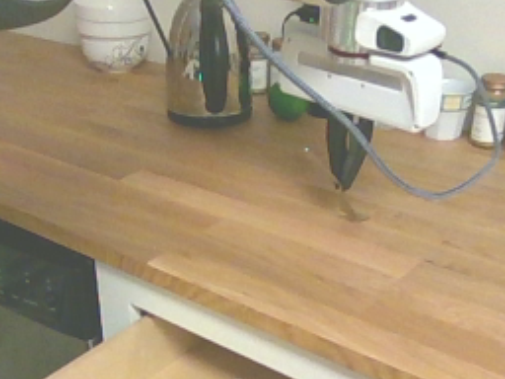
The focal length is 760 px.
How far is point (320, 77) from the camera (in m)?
0.851
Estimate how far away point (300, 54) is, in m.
0.862
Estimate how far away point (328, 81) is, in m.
0.845
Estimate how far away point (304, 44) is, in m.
0.849
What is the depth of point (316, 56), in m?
0.847
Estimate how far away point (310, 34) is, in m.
0.840
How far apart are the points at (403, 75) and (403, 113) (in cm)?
3.8
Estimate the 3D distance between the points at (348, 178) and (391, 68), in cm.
14.8
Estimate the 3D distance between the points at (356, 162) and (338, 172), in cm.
2.6
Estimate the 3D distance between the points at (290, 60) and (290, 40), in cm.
2.2
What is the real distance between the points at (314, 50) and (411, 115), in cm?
13.8
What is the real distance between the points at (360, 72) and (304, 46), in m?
0.076
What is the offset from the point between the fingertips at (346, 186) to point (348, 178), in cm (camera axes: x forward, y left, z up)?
-2.2, 0.2, 0.6
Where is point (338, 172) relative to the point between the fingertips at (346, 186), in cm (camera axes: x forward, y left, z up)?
-1.4, 1.2, 1.4
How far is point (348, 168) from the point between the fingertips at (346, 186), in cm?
3.2
